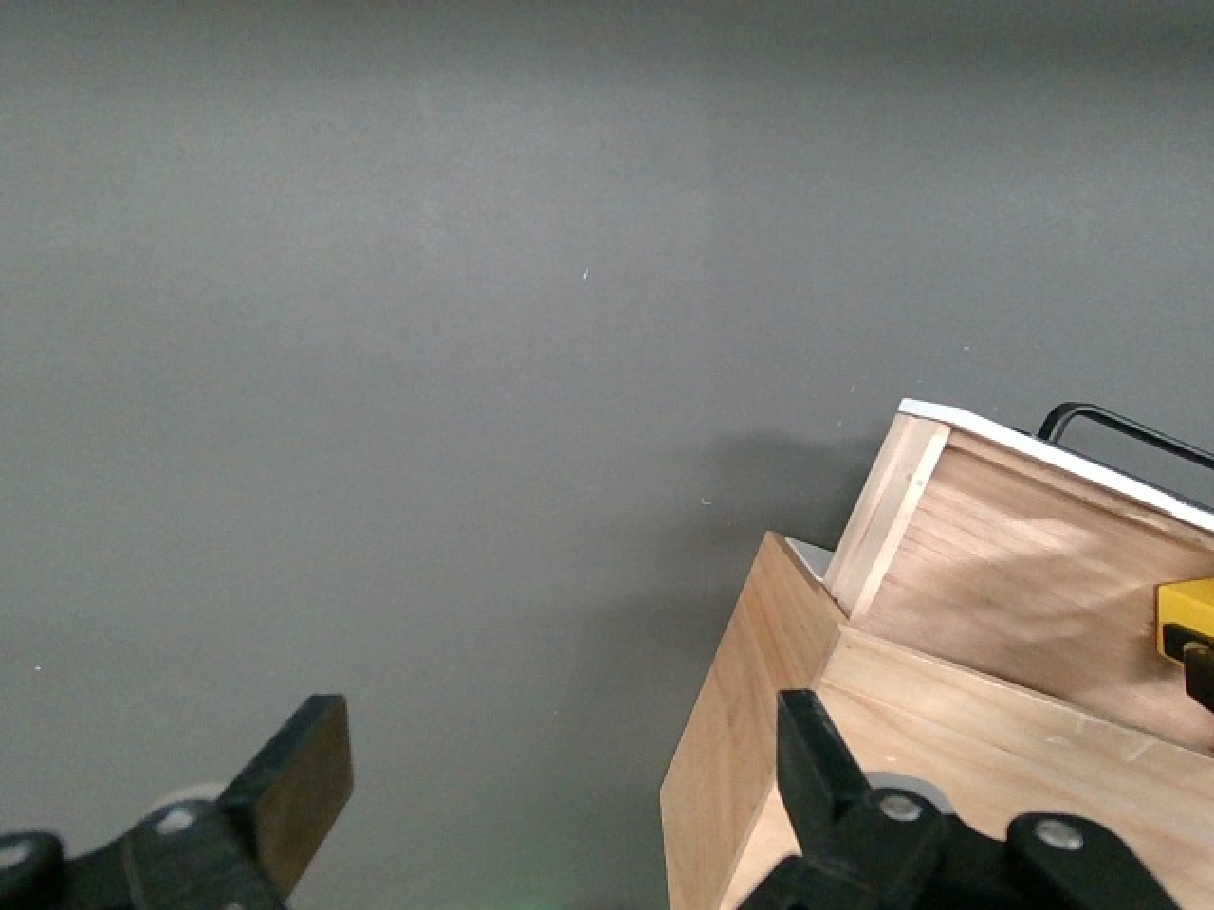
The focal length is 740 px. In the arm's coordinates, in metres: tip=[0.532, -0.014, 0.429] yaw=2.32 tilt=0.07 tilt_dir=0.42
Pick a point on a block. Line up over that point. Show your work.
Block: at (1186, 618)
Going straight down, the gripper lands at: (611, 458)
Gap right in the picture ≈ 0.343 m
Gap up in the picture ≈ -0.076 m
Picture right, in the arm's axes = (cos(yaw), sin(yaw)) = (cos(2.32), sin(2.32)) = (-0.681, 0.732)
Picture up, in the arm's axes = (-sin(yaw), cos(yaw)) = (-0.732, -0.681)
Move = gap right × picture right + gap up × picture up = 0.343 × (-0.681, 0.732) + (-0.076) × (-0.732, -0.681) = (-0.178, 0.303) m
Target = tip + move = (0.532, -0.014) + (-0.178, 0.303) = (0.354, 0.289) m
Distance to move = √((-0.178)² + 0.303²) = 0.351 m
Lined up to begin with (within 0.02 m)? 0.351 ≥ 0.02, so no
